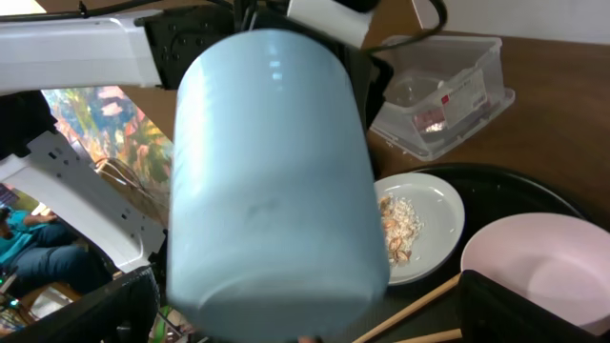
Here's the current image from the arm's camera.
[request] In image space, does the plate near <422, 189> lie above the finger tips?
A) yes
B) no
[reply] A
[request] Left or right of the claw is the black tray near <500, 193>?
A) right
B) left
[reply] A
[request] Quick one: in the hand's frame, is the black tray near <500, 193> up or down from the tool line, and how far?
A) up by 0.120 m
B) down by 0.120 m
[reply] B
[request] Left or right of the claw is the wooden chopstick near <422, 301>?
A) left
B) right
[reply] B
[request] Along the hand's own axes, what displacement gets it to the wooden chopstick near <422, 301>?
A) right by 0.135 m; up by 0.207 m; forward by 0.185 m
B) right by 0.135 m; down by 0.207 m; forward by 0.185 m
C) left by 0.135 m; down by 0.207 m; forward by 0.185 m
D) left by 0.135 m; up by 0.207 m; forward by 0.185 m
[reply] B
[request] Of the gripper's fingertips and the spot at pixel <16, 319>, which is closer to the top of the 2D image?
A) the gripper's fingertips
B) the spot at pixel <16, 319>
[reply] A
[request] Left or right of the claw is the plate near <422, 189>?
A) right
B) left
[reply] A
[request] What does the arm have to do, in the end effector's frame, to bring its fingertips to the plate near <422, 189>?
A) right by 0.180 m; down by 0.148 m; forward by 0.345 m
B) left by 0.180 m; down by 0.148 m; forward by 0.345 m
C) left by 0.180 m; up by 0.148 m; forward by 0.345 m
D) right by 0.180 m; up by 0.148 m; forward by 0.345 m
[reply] A
